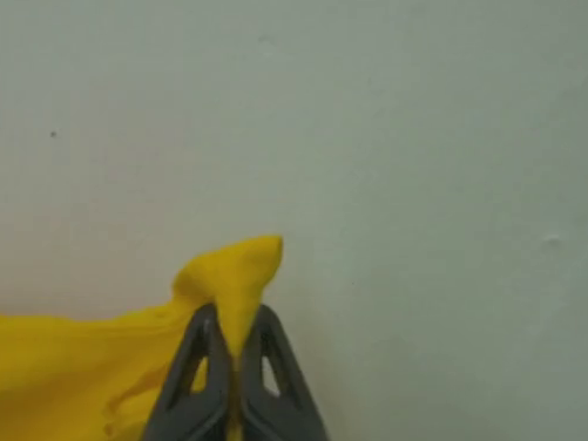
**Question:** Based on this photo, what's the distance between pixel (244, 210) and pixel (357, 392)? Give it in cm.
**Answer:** Around 5.5 centimetres.

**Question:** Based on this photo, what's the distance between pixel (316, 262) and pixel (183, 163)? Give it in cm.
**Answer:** Around 4.3 centimetres.

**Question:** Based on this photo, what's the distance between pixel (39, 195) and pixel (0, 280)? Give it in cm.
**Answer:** Around 2.6 centimetres.

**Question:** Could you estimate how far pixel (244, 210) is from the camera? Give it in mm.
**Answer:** Around 147 millimetres.

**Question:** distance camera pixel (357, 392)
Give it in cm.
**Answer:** Around 15.1 centimetres.

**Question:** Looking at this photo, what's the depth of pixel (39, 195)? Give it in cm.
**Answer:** Around 15.4 centimetres.

